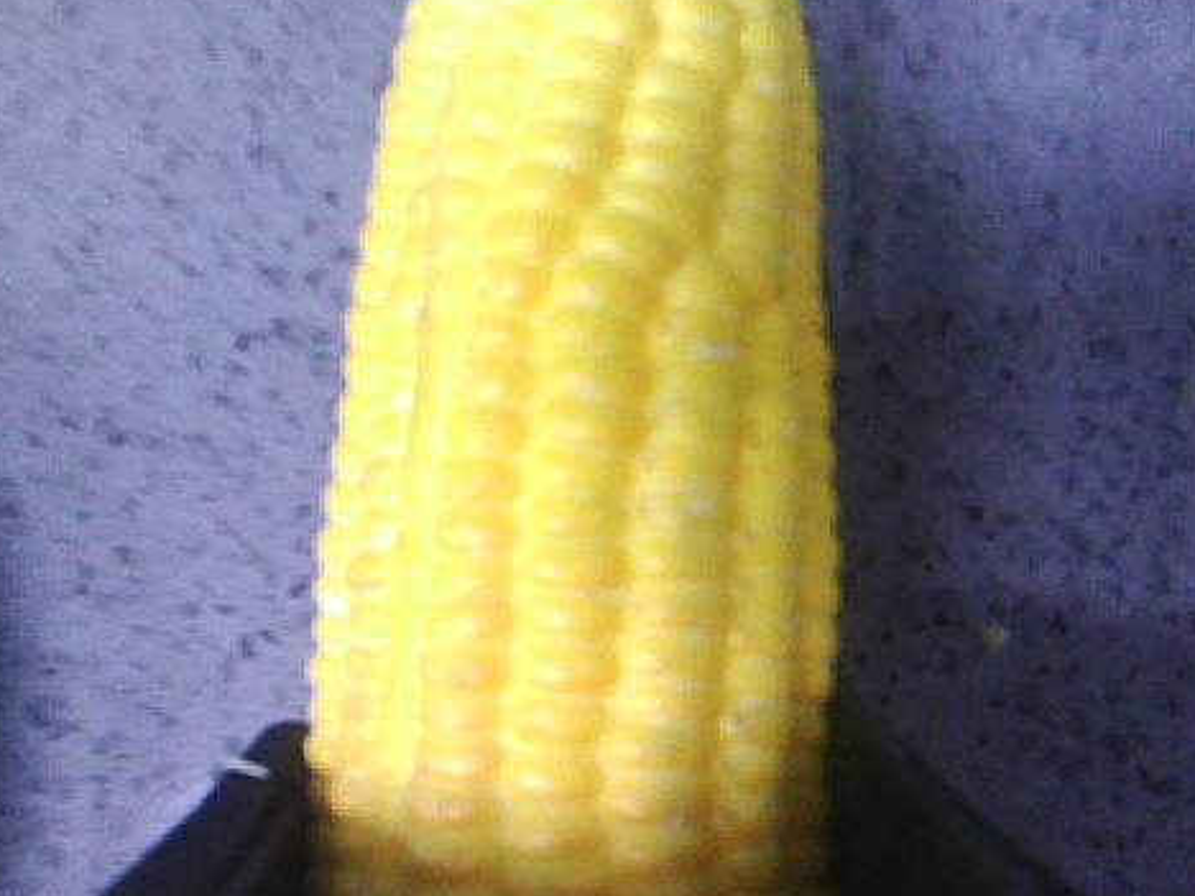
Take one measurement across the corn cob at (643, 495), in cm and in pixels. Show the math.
Real span: about 4.5 cm
Edge pixels: (331, 491), (832, 498)
Span in pixels = sqrt((832 - 331)^2 + (498 - 491)^2) = 501 px
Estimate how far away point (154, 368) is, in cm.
17.5
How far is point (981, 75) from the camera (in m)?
0.153
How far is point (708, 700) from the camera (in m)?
0.099
